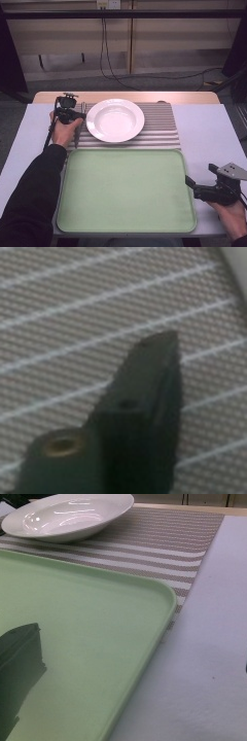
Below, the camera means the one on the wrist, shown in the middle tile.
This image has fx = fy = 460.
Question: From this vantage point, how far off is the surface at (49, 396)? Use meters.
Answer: About 0.12 meters from the camera.

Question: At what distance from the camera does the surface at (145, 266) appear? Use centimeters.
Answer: 13 centimeters from the camera.

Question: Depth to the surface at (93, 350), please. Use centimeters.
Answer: Close to 12 centimeters.

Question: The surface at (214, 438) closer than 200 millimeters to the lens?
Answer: Yes

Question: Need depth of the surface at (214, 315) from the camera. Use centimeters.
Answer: It's roughly 12 centimeters from the lens.

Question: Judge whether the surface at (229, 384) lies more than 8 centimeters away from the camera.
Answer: Yes

